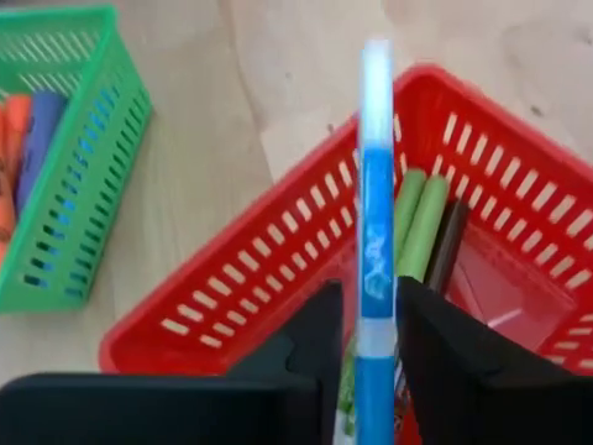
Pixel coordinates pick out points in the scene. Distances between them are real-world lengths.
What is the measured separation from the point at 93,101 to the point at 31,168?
60 mm

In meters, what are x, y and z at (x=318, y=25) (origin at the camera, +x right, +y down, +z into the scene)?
(0.012, -0.110, 0.221)

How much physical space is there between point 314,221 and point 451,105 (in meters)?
0.062

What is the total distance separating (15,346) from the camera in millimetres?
196

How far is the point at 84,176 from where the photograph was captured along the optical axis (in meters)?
0.184

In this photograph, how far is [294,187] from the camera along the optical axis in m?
0.131

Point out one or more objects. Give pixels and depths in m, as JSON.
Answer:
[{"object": "blue marker", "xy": [374, 260], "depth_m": 0.095}, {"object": "green basket", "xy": [78, 186], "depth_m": 0.181}, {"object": "red basket", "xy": [547, 247], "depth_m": 0.136}]

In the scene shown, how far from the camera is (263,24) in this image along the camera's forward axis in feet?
0.760

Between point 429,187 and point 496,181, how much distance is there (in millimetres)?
26

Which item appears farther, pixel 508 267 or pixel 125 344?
pixel 508 267

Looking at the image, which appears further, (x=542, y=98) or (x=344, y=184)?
(x=542, y=98)

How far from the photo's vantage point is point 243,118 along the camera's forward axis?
21.1 cm

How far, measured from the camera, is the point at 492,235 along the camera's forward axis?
15.5 cm

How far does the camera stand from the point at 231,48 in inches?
9.09

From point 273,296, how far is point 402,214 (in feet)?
0.199

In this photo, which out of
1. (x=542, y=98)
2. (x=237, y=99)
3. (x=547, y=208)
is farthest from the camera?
(x=237, y=99)

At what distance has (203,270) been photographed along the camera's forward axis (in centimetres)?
12.8

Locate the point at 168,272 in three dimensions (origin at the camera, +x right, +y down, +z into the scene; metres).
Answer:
(-0.059, 0.023, 0.189)
